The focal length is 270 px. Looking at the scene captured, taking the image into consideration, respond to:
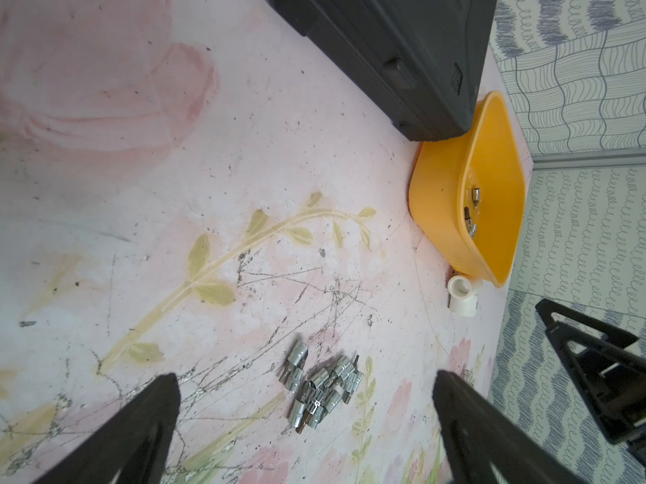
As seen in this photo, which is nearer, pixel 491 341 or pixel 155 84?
pixel 155 84

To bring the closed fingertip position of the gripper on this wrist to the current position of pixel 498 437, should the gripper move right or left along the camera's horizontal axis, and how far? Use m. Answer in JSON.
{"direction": "right", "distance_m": 0.049}

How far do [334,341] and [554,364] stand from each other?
72.1 centimetres

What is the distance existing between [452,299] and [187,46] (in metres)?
0.446

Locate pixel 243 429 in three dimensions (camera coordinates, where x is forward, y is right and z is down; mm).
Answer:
(205, -61, 132)

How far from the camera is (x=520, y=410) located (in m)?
0.719

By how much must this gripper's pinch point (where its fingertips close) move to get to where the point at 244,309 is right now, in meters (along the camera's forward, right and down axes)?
(0.097, -0.051, -0.004)

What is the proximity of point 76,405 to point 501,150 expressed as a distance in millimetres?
486

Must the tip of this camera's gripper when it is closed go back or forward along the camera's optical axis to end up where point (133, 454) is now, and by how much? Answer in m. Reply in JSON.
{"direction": "back", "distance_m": 0.024}

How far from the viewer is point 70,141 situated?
11.7cm

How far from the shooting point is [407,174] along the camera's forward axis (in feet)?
1.062

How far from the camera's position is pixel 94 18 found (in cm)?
11.7

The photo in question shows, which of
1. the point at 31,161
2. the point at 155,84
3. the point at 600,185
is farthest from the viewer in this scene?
the point at 600,185

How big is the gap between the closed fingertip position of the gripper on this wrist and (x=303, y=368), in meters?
0.152

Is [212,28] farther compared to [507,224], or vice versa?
[507,224]

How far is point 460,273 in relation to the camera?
43.9cm

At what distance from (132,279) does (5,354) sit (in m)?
0.054

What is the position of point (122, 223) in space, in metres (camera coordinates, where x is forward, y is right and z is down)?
(0.135, -0.105, -0.009)

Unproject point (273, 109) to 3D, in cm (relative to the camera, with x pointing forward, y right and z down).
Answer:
(19.0, -3.5, -8.8)

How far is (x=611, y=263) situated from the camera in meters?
0.667

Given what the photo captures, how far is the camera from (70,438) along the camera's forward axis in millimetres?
131

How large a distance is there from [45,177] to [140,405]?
0.108 metres

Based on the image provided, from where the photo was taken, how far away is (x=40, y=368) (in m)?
0.120

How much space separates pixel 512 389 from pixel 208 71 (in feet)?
3.014

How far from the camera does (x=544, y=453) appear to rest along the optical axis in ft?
0.215

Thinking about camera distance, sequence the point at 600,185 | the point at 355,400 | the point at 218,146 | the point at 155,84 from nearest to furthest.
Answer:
the point at 155,84, the point at 218,146, the point at 355,400, the point at 600,185

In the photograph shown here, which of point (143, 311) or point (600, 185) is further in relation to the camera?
point (600, 185)
